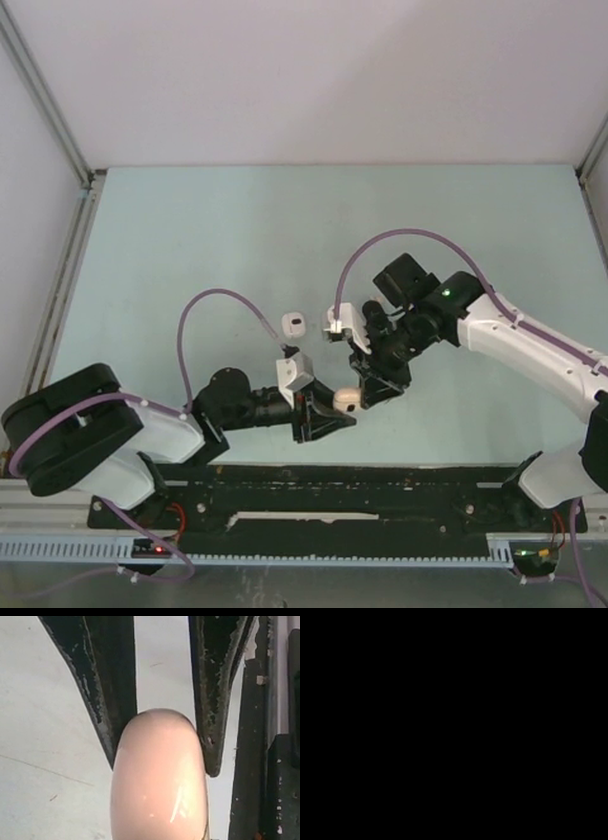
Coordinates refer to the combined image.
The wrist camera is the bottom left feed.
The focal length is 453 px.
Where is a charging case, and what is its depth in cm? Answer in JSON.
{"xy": [159, 812], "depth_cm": 9.9}
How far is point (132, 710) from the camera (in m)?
0.129
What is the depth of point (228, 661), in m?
0.105
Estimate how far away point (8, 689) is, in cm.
32.6
